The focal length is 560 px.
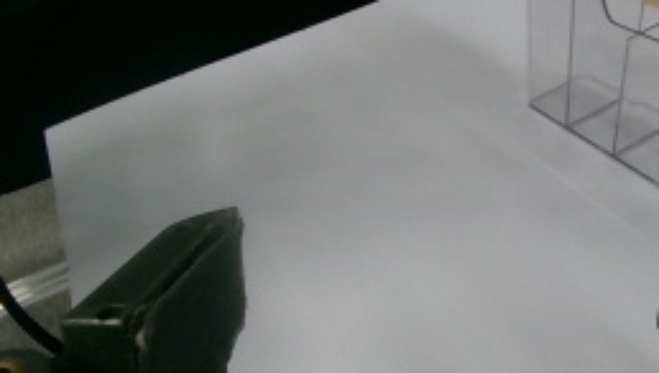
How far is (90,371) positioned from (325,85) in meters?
0.420

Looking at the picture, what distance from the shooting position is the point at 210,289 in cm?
8.1

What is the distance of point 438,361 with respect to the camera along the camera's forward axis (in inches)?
9.92

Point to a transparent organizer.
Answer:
(655, 54)

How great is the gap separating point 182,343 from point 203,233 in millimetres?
18

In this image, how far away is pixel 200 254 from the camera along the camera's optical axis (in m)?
0.080

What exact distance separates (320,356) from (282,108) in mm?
239

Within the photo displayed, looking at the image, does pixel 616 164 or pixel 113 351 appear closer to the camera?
pixel 113 351

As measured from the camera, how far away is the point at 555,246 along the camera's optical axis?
0.285 m

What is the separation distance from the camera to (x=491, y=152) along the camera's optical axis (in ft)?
1.172

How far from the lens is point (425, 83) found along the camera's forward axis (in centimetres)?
43.9

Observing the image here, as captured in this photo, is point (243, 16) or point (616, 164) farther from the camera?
point (243, 16)

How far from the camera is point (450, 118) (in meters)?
0.396

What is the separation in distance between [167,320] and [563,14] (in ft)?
1.023

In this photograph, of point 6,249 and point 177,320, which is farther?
point 6,249

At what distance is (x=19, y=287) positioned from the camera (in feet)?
4.431

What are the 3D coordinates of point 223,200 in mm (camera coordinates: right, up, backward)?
(-70, -10, -385)

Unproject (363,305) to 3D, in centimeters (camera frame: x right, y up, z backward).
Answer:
(1.9, -6.2, -28.8)

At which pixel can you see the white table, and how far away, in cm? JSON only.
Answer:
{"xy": [394, 246], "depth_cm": 31.4}
